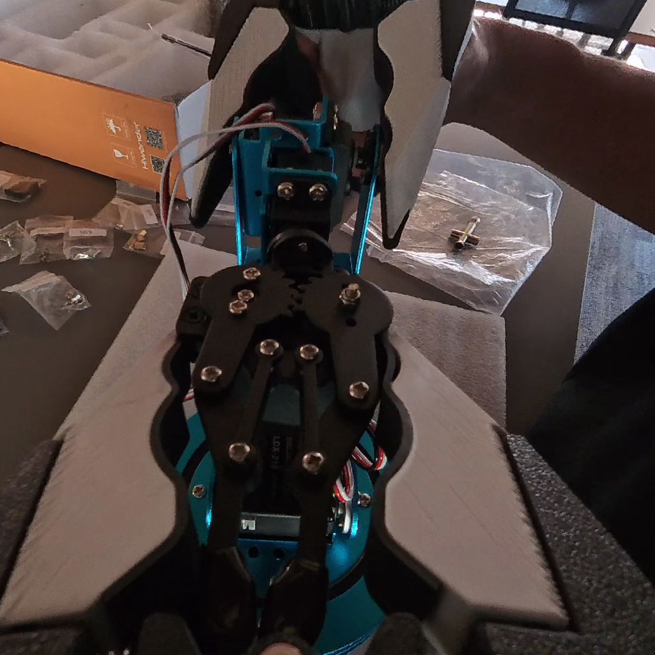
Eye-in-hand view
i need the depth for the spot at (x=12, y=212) Approximately 40.5 centimeters.
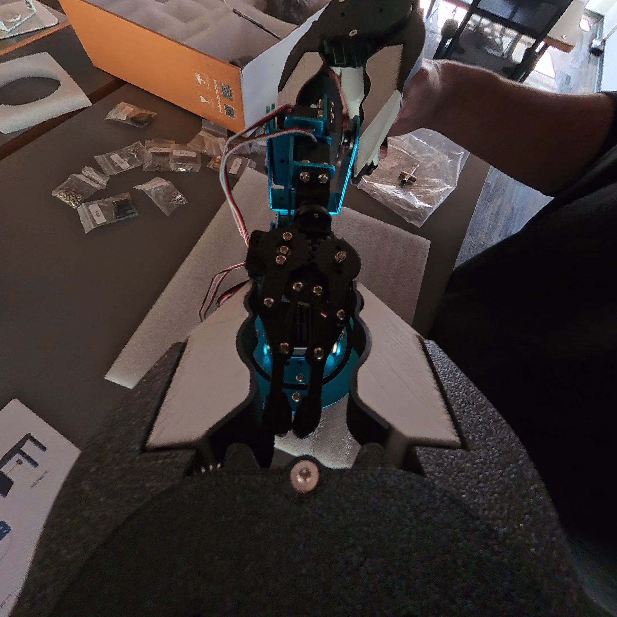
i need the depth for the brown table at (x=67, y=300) Approximately 27.6 centimeters.
